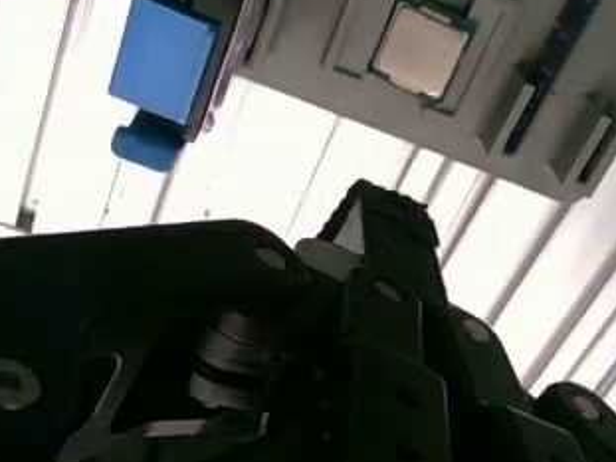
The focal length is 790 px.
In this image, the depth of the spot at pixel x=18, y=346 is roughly 7.8 centimetres.
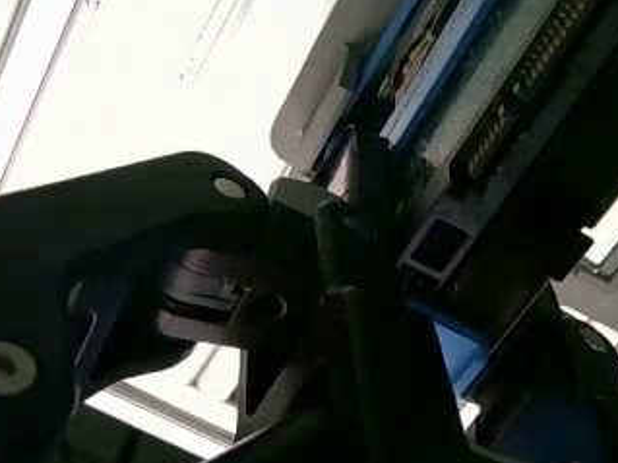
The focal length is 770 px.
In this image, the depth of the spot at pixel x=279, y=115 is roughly 26.9 centimetres.
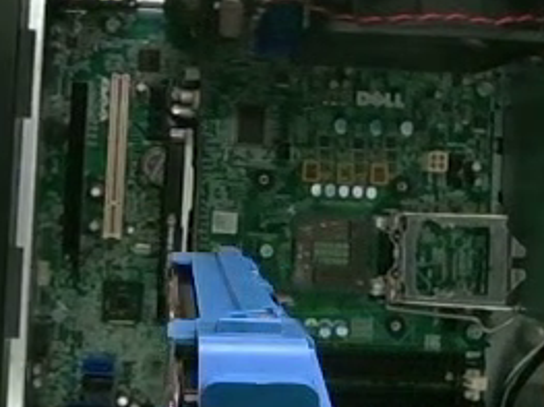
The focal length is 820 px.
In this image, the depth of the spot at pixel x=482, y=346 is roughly 46.0 centimetres.
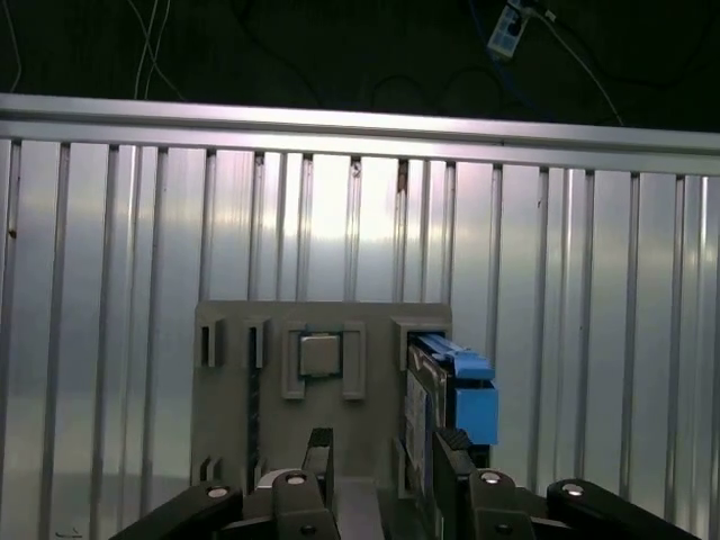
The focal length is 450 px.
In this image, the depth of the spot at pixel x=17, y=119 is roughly 36.7 centimetres.
